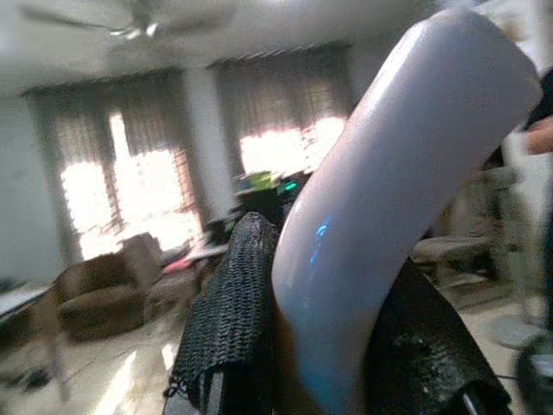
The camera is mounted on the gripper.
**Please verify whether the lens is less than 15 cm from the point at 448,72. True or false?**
true

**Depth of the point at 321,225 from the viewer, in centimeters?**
That's 6.1 cm.

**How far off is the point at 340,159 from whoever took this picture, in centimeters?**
About 6.5 cm.

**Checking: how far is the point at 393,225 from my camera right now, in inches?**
2.4 in.

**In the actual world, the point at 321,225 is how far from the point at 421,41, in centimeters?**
~3.9 cm

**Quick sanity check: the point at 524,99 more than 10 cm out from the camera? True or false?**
false

